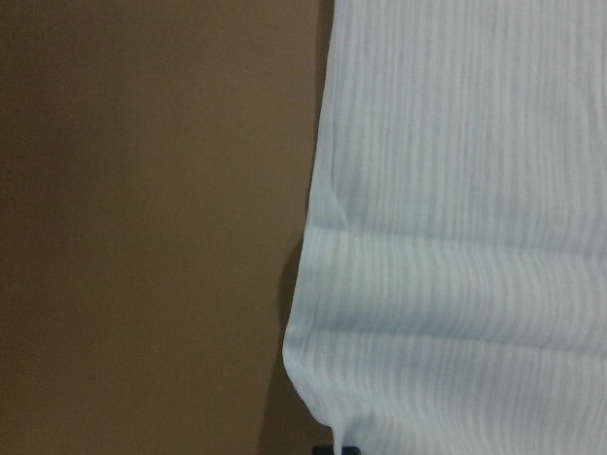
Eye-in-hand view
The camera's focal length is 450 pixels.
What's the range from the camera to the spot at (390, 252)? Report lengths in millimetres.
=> 183 mm
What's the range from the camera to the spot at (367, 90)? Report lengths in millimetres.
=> 186 mm
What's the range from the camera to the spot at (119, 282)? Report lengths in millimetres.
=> 176 mm
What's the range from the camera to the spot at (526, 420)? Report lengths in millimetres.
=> 183 mm
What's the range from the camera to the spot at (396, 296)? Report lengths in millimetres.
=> 181 mm
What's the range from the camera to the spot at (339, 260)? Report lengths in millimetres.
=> 181 mm
